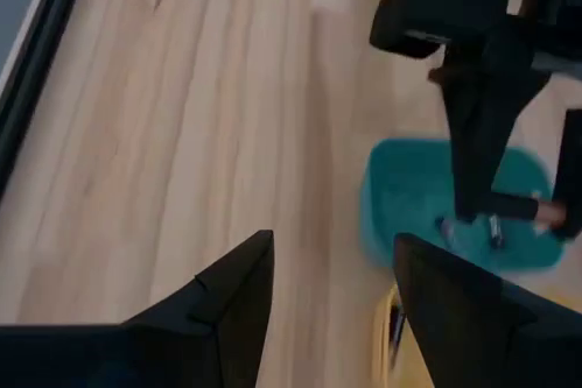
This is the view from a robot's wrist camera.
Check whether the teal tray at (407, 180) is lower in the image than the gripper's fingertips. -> No
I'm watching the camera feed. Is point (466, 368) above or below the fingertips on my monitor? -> Below
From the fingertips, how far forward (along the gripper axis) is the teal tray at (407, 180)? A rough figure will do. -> 9 in
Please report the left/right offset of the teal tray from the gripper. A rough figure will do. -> Right 4 in
